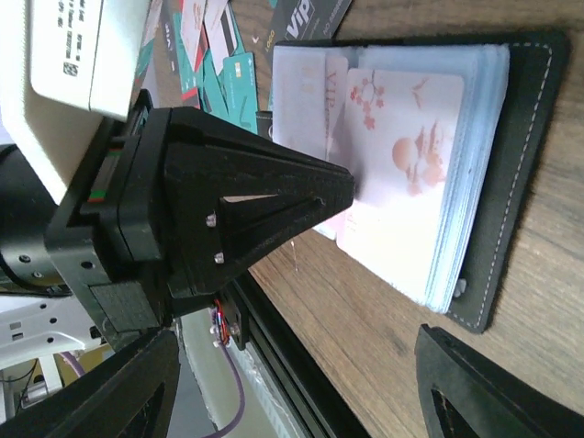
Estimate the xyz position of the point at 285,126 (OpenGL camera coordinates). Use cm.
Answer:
(-0.4, 5.2, -20.2)

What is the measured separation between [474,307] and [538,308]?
0.021 m

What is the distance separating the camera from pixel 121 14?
7.7cm

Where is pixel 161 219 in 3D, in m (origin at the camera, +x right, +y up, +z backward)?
(-0.041, 0.000, -0.112)

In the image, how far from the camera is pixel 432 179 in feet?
0.420

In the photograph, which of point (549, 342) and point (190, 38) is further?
point (190, 38)

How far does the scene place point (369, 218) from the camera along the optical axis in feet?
0.526

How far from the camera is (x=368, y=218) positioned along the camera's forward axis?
16.1 cm

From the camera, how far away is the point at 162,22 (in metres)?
0.446

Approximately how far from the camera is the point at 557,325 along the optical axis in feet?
0.374

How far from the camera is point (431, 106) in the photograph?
0.400ft

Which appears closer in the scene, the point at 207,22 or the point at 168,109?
the point at 168,109

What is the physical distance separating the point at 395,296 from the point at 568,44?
0.122m

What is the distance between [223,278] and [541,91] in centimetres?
12.8

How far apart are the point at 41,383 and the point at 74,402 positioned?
991 millimetres

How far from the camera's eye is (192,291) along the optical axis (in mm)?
150

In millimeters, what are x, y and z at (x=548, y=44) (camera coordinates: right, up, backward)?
(70, 47, -97)

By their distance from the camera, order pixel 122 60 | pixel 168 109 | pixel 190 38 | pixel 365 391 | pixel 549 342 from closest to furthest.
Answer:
pixel 122 60 → pixel 549 342 → pixel 168 109 → pixel 365 391 → pixel 190 38

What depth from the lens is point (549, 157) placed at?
105 mm

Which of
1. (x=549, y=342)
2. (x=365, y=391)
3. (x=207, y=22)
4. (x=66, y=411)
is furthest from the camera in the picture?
(x=207, y=22)

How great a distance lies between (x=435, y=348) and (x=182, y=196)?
0.087 m

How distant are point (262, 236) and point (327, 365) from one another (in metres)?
0.150

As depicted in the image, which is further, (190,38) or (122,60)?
(190,38)
